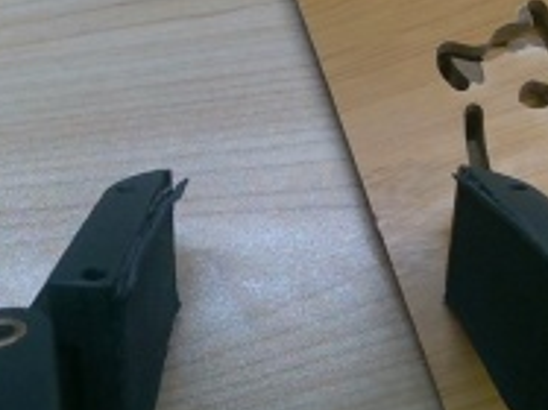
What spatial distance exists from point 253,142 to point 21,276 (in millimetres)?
50

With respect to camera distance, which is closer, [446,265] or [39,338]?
[39,338]

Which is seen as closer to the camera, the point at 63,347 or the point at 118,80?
the point at 63,347

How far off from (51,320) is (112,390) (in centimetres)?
1.1

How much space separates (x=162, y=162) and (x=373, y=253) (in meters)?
0.044

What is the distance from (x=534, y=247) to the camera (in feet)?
0.241

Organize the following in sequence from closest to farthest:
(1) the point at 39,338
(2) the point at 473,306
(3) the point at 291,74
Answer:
1. (1) the point at 39,338
2. (2) the point at 473,306
3. (3) the point at 291,74

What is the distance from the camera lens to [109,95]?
0.417ft

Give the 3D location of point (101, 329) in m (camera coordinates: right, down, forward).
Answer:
(-0.019, 0.013, 0.068)

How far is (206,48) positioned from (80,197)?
0.136ft

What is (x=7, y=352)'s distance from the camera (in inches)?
2.44

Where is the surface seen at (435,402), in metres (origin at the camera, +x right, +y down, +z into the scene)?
(0.027, 0.034, 0.110)

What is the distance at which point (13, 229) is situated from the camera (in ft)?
0.378

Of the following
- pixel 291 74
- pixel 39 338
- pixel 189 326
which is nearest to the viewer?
pixel 39 338

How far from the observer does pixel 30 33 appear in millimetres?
131

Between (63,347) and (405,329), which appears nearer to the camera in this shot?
(63,347)

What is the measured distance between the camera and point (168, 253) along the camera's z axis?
0.293ft

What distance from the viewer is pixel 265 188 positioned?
0.402ft

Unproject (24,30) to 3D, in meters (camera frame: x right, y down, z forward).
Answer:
(-0.053, -0.037, 0.131)

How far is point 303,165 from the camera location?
12.5cm

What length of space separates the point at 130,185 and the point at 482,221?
48 millimetres

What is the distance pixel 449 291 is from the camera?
0.356 ft
